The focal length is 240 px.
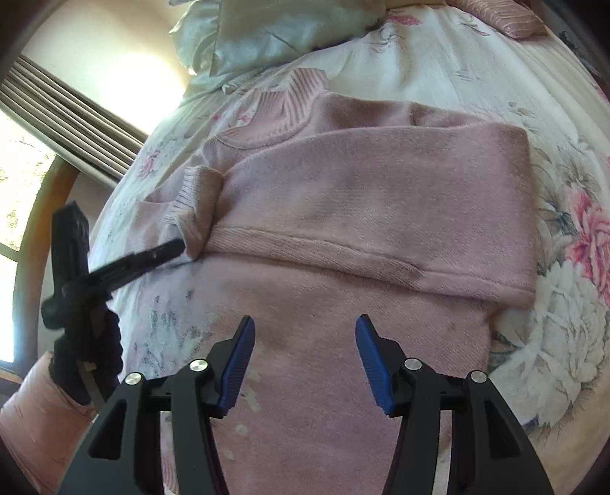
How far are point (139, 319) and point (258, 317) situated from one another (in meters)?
0.246

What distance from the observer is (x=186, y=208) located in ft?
0.876

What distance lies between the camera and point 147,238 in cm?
32.4

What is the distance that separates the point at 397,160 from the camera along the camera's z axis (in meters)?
0.170

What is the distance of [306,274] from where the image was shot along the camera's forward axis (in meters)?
0.191

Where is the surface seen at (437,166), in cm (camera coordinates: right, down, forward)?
(10.5, -7.4, 15.4)

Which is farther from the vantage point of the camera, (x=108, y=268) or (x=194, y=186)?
(x=194, y=186)

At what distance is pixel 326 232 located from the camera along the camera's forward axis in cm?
19.4

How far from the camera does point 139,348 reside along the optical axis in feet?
0.900

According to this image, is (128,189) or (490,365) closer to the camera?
(490,365)

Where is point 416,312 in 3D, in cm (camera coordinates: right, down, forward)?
(7.7, 3.6, 14.5)

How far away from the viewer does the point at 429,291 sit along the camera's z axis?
0.145 meters

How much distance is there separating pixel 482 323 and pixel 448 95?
0.836 ft

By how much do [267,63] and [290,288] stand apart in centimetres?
54.2

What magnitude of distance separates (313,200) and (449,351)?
0.546ft

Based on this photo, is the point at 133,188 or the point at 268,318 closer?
the point at 268,318

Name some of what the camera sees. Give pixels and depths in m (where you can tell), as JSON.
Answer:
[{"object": "bed", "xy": [564, 342]}, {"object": "pink sweater", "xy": [381, 213], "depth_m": 0.178}]

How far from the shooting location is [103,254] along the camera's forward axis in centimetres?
42.7
